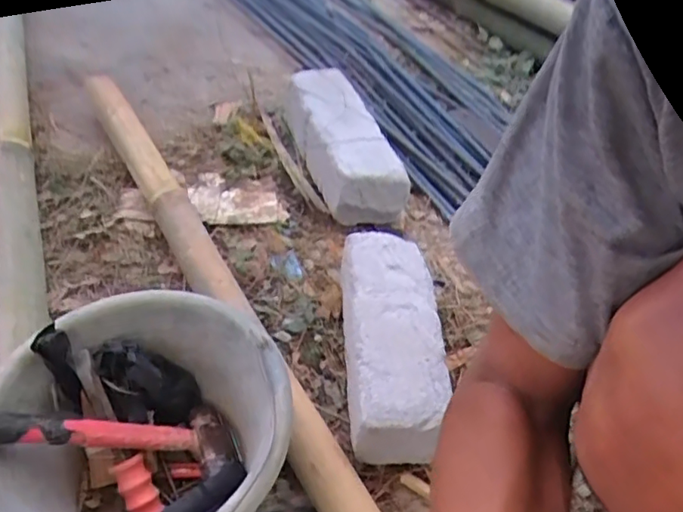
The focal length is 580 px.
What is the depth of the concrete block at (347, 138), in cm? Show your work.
Endpoints: (305, 70), (385, 223)
Real size ≈ 27.0 cm
Size in the image = √((385 - 305)² + (223 - 70)²) = 173 px
Distance from the camera = focal length × real size / size in the image = 580 × 27.0 / 173 = 90.5 cm
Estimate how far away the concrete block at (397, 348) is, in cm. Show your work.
Endpoints: (388, 233), (401, 464)
Real size ≈ 27.2 cm
Size in the image = √((401 - 388)² + (464 - 233)²) = 231 px
Distance from the camera = focal length × real size / size in the image = 580 × 27.2 / 231 = 68.3 cm
